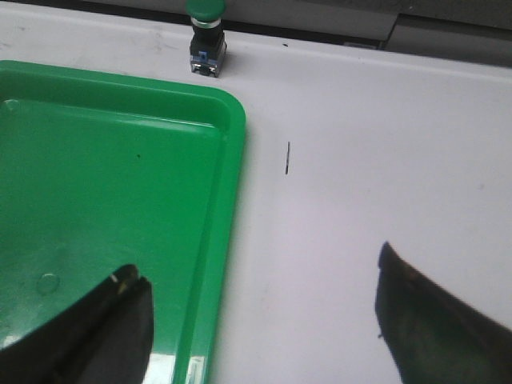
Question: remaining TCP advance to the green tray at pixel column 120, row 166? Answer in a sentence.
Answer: The gripper's remaining advance to be level with the green tray is 242 mm.

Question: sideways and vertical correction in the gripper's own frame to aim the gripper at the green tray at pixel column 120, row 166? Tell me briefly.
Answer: Shift 126 mm to the left and 41 mm down.

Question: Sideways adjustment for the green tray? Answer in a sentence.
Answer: Seen from the wrist camera, the green tray is offset from the fingertips by 126 mm to the left.

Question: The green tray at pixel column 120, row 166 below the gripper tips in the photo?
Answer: No.

